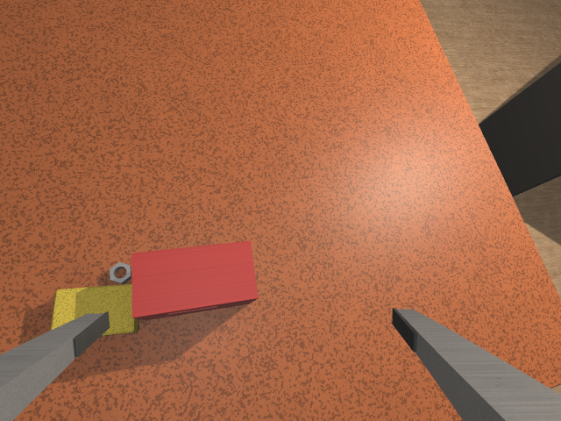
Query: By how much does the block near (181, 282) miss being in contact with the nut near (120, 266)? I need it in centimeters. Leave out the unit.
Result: 1.6
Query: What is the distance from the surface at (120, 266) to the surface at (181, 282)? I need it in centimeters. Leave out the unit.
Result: 11.9
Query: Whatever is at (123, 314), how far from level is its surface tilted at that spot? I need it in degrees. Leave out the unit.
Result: 0
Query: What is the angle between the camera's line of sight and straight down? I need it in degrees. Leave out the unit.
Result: 25
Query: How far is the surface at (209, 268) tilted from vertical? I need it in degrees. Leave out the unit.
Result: 90
